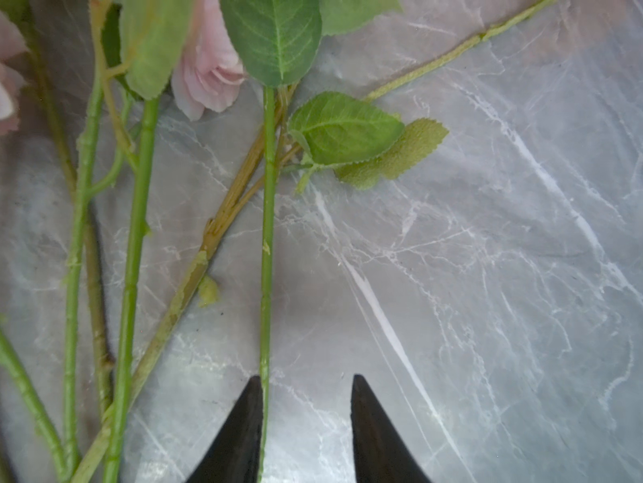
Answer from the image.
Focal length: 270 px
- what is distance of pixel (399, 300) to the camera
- About 14.5 centimeters.
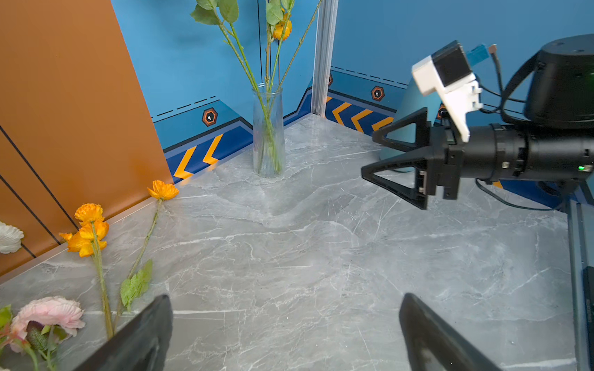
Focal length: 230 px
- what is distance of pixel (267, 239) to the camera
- About 46.0 centimeters.
